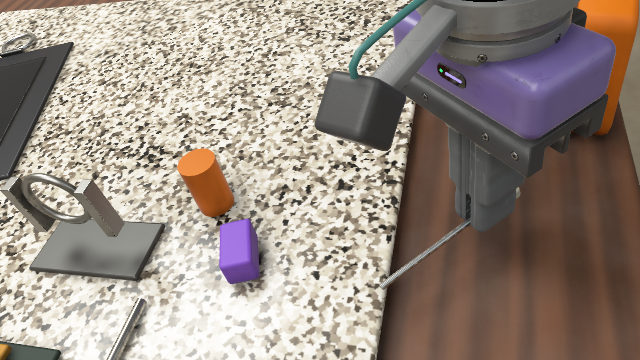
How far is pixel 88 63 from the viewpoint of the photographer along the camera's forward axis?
1.978 ft

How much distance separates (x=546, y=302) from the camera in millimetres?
308

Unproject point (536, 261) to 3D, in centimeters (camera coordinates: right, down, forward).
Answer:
(13.7, 5.1, 32.8)

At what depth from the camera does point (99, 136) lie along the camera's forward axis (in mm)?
496

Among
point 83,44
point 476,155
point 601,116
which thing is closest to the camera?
point 601,116

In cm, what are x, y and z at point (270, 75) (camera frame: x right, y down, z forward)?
(-4.9, -10.3, 51.0)

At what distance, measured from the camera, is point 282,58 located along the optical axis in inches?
20.76

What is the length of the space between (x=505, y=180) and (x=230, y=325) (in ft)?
0.612

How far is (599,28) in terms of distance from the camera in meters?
0.327

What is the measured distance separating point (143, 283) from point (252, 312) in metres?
0.088

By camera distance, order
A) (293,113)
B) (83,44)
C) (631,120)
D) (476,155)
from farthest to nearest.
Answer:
1. (631,120)
2. (83,44)
3. (293,113)
4. (476,155)

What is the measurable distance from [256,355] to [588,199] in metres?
0.242

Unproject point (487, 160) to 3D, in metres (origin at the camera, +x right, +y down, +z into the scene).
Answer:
(0.087, -0.010, 0.271)

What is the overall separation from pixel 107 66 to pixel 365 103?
490 mm

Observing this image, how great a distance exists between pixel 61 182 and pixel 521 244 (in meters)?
0.300

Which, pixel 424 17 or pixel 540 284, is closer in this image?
pixel 424 17

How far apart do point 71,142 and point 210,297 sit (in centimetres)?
25.5

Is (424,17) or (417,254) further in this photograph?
(417,254)

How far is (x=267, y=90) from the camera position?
493 millimetres

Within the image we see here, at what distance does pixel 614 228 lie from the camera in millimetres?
333

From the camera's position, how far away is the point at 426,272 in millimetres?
338

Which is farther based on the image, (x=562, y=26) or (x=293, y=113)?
(x=293, y=113)

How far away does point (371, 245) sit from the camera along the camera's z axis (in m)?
0.345
